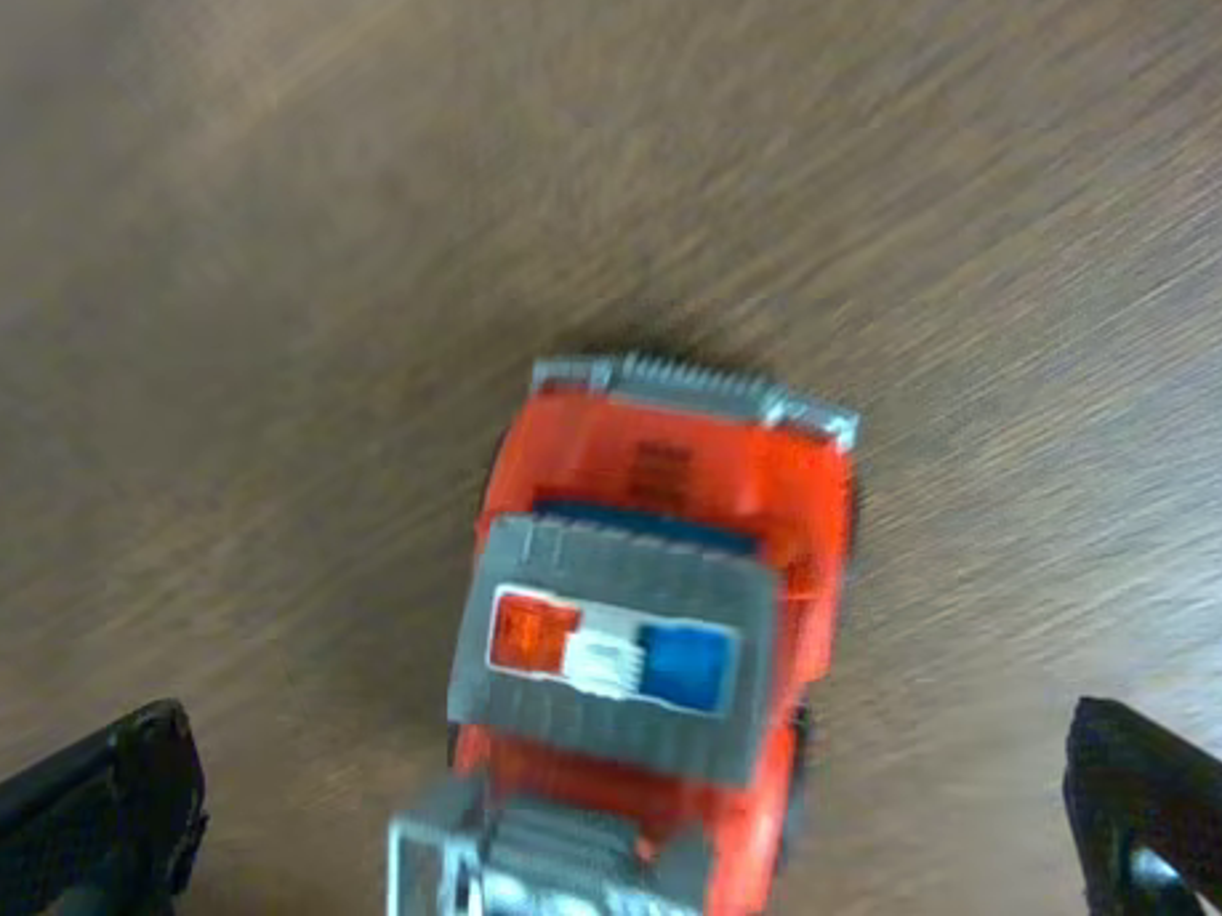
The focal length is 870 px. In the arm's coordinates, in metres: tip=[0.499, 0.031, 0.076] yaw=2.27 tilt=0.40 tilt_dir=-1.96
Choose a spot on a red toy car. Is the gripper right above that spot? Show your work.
Red toy car: pixel (666, 512)
Spot straight below the gripper: (623, 717)
Error right in the picture: about 0.002 m
Error up in the picture: about 0.021 m
Picture right, in the arm's axes = (cos(yaw), sin(yaw)) = (cos(2.27), sin(2.27)) = (-0.644, 0.765)
Picture up, in the arm's axes = (-sin(yaw), cos(yaw)) = (-0.765, -0.644)
Move = error right * picture right + error up * picture up = 0.002 * (-0.644, 0.765) + 0.021 * (-0.765, -0.644) = (-0.017, -0.012) m
Target = tip + move = (0.499, 0.031) + (-0.017, -0.012) = (0.482, 0.019) m
Distance to move = sqrt((-0.017)^2 + (-0.012)^2) = 0.021 m
Lined up (within 0.02 m)? 0.021 >= 0.02, so no
